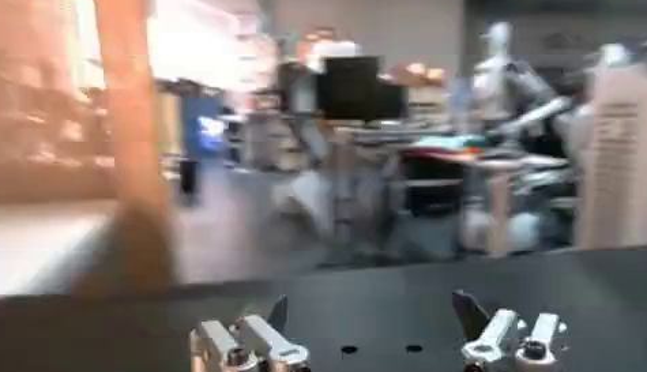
Point column 222, row 187 — depth?
1: 5.37m
2: 2.75m
1
Would you say point column 620, row 176 or point column 499, row 86 is farther from the camera?
1: point column 499, row 86
2: point column 620, row 176
1
What's the distance to point column 387, row 19 from the camera position?
1: 1.75m
2: 7.07m
3: 0.87m
4: 3.52m
2
Camera-to-point column 12, row 60 range?
1: 1.17m
2: 0.53m
3: 0.79m
1
In the actual world, point column 331, row 14 is how far from point column 387, row 19?
1: 1.90m
2: 0.88m
2
What distance is point column 382, row 41 from the camera at?
1: 7.14m
2: 4.24m
3: 20.25m
4: 12.02m
1
What is the direct line distance between point column 12, row 60 and point column 222, row 187?
1: 1.06m
2: 4.23m
3: 0.53m
4: 2.12m
2
